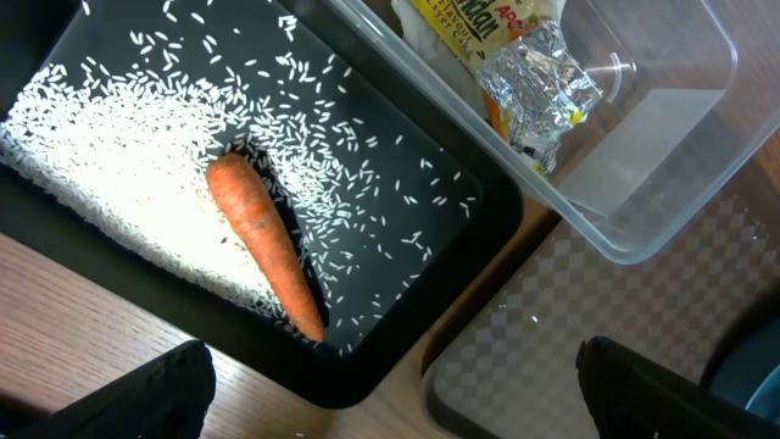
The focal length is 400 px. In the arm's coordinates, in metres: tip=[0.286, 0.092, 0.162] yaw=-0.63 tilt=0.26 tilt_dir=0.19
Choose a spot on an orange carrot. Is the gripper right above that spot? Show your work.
Orange carrot: at (245, 203)
Going straight down, the gripper lands at: (344, 203)
Offset right in the image ≈ -0.057 m
Offset up in the image ≈ 0.008 m
Image right, in the arm's axes = (cos(yaw), sin(yaw)) = (cos(-0.63), sin(-0.63)) = (0.808, -0.589)
Image up, in the arm's axes = (-sin(yaw), cos(yaw)) = (0.589, 0.808)
Move = offset right * image right + offset up * image up = -0.057 * (0.808, -0.589) + 0.008 * (0.589, 0.808) = (-0.041, 0.040) m
Target = tip + move = (0.286, 0.092) + (-0.041, 0.040) = (0.245, 0.132) m
Length of the move = sqrt((-0.041)^2 + 0.040^2) = 0.057 m
Lined up (within 0.02 m)? 0.057 >= 0.02, so no
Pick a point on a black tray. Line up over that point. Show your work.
Black tray: at (334, 379)
Going straight down, the gripper lands at: (344, 203)
Offset right in the image ≈ -0.011 m
Offset up in the image ≈ -0.128 m
Image right, in the arm's axes = (cos(yaw), sin(yaw)) = (cos(-0.63), sin(-0.63)) = (0.808, -0.589)
Image up, in the arm's axes = (-sin(yaw), cos(yaw)) = (0.589, 0.808)
Move = offset right * image right + offset up * image up = -0.011 * (0.808, -0.589) + (-0.128) * (0.589, 0.808) = (-0.084, -0.097) m
Target = tip + move = (0.286, 0.092) + (-0.084, -0.097) = (0.202, -0.005) m
Length of the move = sqrt((-0.084)^2 + (-0.097)^2) = 0.128 m
Lined up already (within 0.02 m)? 0.128 >= 0.02, so no
